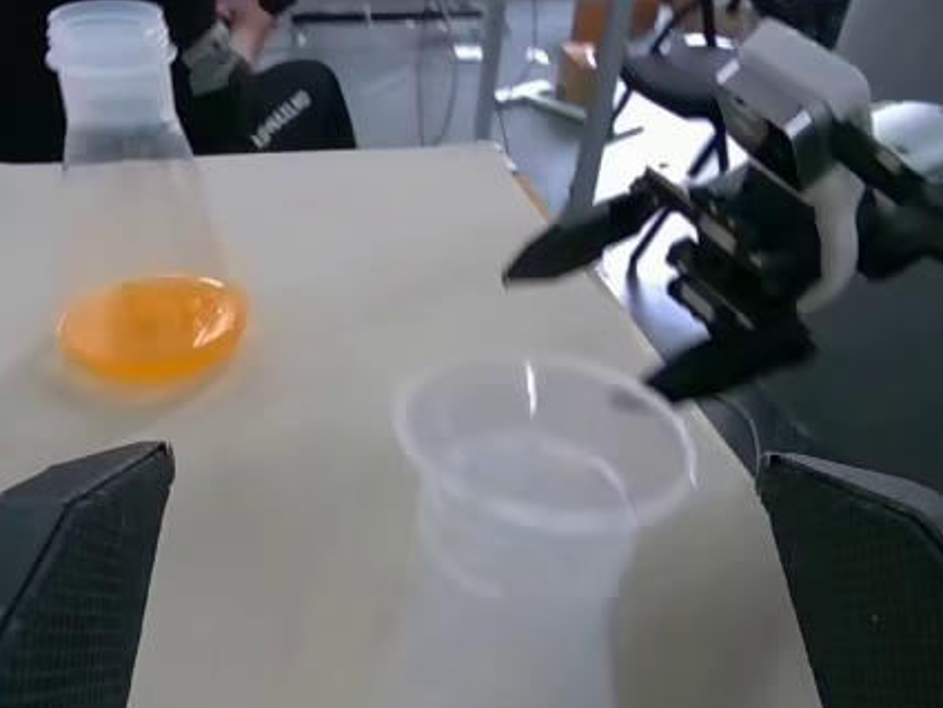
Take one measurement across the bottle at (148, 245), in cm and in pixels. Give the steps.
True span ≈ 17.3 cm
Edge pixels: (139, 3), (154, 384)
Apparent span = √((154 − 139)² + (384 − 3)²) = 381 px
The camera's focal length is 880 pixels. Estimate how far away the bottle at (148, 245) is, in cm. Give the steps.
Distance = focal length × true span ÷ apparent span = 880 × 17.3 ÷ 381 = 40.0 cm
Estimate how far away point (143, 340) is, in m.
0.438
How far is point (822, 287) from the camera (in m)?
0.321
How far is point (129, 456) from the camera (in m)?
0.093
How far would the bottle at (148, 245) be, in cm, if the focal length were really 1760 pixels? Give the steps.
Distance = focal length × true span ÷ apparent span = 1760 × 17.3 ÷ 381 = 79.9 cm
